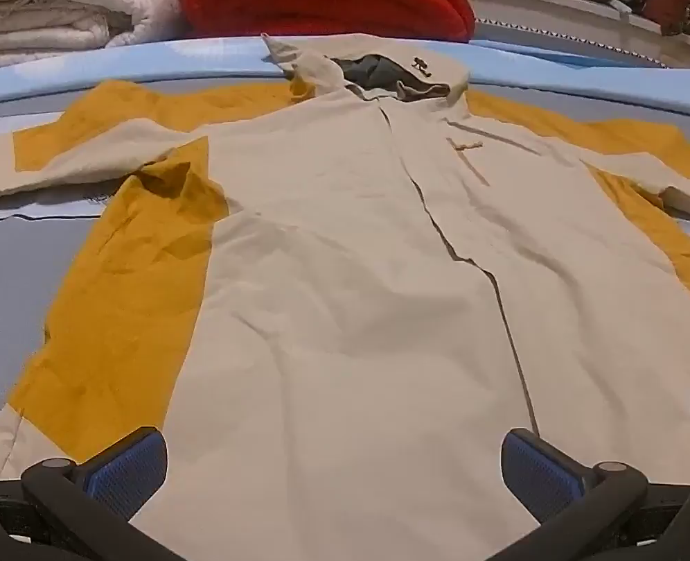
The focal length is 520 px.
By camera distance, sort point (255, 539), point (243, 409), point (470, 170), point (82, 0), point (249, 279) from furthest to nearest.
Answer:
point (82, 0) > point (470, 170) > point (249, 279) > point (243, 409) > point (255, 539)

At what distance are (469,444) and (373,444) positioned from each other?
5.2 cm

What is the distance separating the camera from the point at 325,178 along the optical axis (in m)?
0.467

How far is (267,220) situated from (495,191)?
208mm

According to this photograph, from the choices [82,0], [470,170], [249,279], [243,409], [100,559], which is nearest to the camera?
[100,559]

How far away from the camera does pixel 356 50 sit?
75.3 cm

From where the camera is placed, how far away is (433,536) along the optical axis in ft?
0.729

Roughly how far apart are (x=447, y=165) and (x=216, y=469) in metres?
0.369

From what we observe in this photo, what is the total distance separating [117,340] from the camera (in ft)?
1.012

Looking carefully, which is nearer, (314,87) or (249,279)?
(249,279)

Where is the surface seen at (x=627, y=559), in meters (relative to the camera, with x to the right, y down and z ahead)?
(0.040, 0.039, 0.058)

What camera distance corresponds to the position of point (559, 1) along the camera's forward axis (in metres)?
1.305

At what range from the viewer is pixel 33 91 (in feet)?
2.492

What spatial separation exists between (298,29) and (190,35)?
0.727ft

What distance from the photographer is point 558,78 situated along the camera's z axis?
0.865 metres

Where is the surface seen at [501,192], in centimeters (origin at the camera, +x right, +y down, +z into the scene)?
(14.2, -8.1, 45.5)

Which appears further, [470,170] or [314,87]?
[314,87]

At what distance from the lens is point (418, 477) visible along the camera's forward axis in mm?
248

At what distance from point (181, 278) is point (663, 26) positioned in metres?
1.711

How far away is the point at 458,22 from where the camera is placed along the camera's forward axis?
93.5 centimetres

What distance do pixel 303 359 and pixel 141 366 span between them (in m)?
0.099

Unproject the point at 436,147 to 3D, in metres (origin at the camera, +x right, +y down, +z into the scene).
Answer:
(0.096, -0.141, 0.531)

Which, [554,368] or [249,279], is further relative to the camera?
[249,279]
